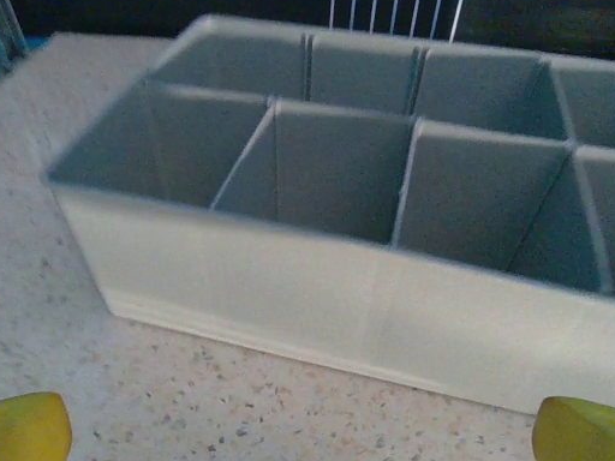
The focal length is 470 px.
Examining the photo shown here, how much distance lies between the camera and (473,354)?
0.539 feet

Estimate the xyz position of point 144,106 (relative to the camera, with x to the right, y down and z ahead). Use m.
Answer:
(-0.073, -0.056, 0.210)

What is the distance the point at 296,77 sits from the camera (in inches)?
10.62

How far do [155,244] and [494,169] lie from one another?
0.140m

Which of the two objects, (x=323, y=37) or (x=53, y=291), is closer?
(x=53, y=291)

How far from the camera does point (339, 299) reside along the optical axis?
162 mm

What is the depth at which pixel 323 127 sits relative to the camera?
206 mm

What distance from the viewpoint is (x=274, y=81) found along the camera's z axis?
27.1 cm

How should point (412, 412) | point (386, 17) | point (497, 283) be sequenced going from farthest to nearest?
point (386, 17) → point (412, 412) → point (497, 283)

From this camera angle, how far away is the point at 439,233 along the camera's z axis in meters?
0.227

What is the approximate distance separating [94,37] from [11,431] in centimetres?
45.3

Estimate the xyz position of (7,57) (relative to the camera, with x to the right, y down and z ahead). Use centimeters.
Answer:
(-28.8, -16.7, 44.3)

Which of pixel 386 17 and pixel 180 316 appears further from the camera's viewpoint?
pixel 386 17

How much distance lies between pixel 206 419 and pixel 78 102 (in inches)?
11.12

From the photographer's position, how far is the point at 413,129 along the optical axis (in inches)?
7.46

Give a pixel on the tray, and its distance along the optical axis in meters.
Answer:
(305, 305), 0.169 meters

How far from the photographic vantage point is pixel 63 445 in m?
0.089

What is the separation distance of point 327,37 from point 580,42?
303 millimetres
